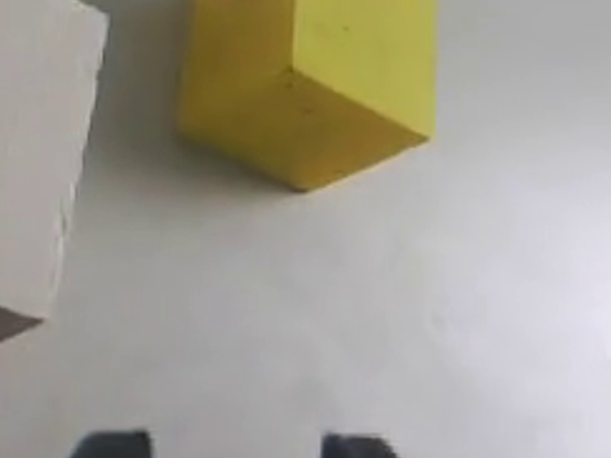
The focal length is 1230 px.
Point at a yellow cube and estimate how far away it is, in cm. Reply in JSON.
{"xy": [309, 58], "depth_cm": 36.7}
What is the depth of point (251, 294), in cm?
40.3
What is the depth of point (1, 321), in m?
0.262
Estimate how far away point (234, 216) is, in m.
0.409
